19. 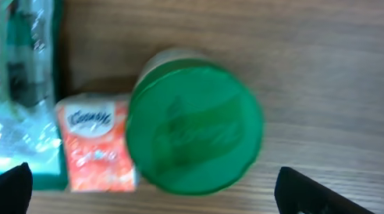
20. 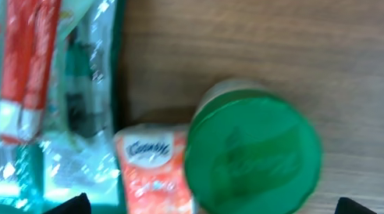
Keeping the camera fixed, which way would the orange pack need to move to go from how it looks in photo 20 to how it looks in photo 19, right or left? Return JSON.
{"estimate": "left"}

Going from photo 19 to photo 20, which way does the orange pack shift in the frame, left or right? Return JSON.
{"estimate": "right"}

